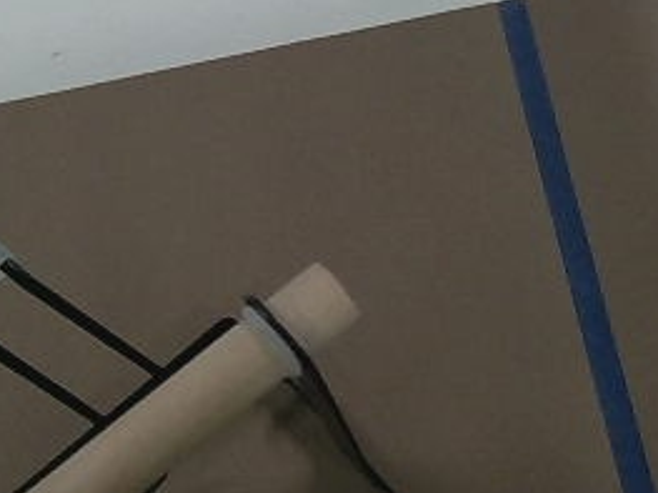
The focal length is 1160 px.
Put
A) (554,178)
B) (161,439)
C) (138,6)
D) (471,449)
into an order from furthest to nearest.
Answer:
(138,6)
(554,178)
(471,449)
(161,439)

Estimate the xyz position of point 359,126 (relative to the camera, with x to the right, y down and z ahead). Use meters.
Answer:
(0.011, -0.044, 0.427)

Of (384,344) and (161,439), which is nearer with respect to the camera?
(161,439)

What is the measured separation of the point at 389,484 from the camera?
1.259 feet

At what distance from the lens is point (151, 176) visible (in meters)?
0.427

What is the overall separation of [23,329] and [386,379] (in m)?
0.131

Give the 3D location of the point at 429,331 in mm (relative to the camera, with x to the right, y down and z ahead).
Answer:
(34, 29, 400)

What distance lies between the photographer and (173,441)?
214 mm

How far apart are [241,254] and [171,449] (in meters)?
0.204

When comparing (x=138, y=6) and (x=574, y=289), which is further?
(x=138, y=6)

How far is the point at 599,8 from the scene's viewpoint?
0.431m

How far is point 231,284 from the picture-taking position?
0.412 m

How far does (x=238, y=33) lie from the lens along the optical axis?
1.860ft

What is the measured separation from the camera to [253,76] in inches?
17.21

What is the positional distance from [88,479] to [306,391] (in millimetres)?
189

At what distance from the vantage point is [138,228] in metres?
0.421

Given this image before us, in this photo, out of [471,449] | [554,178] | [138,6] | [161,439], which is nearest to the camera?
[161,439]

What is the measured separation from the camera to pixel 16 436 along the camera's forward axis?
0.400 m

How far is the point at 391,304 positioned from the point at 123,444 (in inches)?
7.97

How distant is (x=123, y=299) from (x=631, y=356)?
176mm

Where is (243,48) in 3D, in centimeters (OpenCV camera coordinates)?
(-4.1, -9.6, 56.4)

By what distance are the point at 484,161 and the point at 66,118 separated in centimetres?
15.7

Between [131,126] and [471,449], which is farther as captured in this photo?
[131,126]
